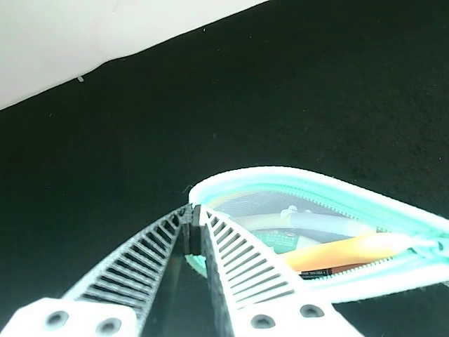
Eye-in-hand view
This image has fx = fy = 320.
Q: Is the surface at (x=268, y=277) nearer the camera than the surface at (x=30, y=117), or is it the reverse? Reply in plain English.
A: Of the surface at (x=268, y=277) and the surface at (x=30, y=117), the one in front from the camera's view is the surface at (x=268, y=277).
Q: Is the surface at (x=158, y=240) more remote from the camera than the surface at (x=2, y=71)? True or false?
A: False.
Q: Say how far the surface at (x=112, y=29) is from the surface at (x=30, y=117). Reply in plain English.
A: From the surface at (x=112, y=29) to the surface at (x=30, y=117) it is 13.6 cm.
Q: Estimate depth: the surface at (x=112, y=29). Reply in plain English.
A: The camera is separated from the surface at (x=112, y=29) by 34.9 cm.
